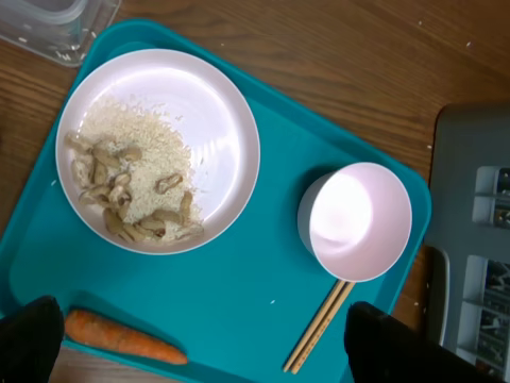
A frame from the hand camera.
What camera-frame translation would place the smaller white bowl @ (356, 206) exactly where the white plate @ (163, 78) is (left/right, up/down, forward/back)? Measure in centimeters.
Answer: Left by 20.9 cm, up by 12.2 cm and back by 6.5 cm
I need the carrot @ (91, 330) lined up with the gripper without moving the gripper. Should I move it left or right, as it appears in the image?
Answer: Right
Up or down: where is the smaller white bowl @ (356, 206) in the image relative to the carrot @ (91, 330)?
Answer: Up
